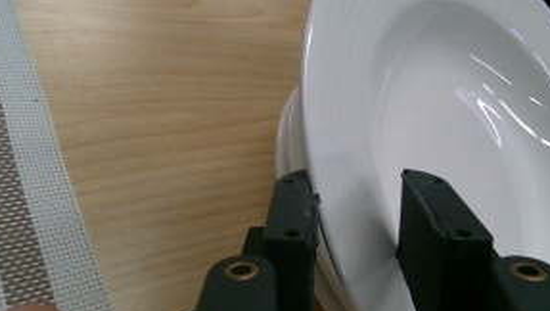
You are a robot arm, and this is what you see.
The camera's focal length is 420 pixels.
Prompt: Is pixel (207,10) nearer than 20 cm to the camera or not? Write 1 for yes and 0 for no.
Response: 0

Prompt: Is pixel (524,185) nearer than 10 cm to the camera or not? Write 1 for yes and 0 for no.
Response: 0

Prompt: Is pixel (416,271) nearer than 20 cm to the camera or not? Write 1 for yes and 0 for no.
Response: 1

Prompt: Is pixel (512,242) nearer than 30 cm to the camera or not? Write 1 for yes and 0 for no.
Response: 1

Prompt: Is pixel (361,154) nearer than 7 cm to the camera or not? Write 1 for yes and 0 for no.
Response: 0

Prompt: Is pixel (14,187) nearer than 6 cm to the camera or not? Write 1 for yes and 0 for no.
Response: 0

